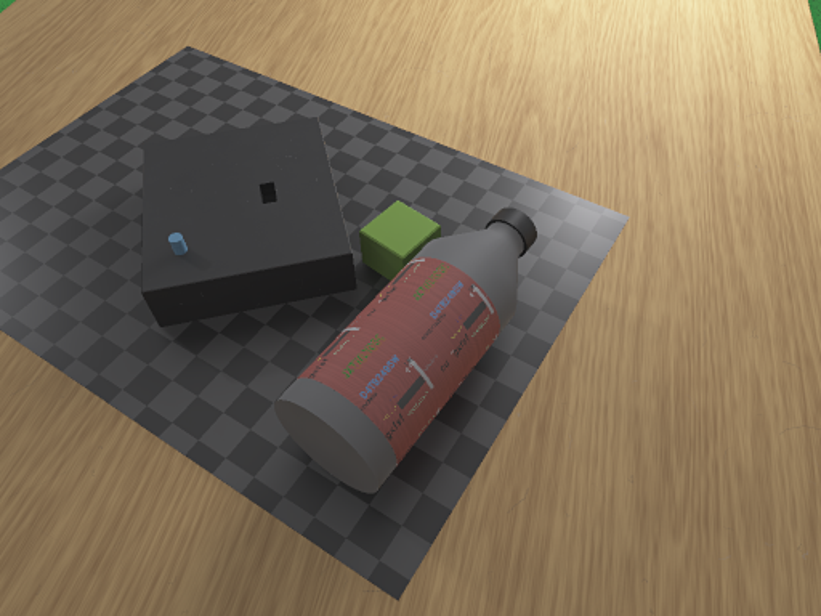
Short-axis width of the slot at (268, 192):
1.0 cm
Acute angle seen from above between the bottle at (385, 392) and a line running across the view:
54°
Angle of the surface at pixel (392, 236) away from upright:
90°
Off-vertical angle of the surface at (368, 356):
89°
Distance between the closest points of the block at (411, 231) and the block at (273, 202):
0.8 cm
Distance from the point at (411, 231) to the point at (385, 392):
13.8 cm
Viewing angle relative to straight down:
38°
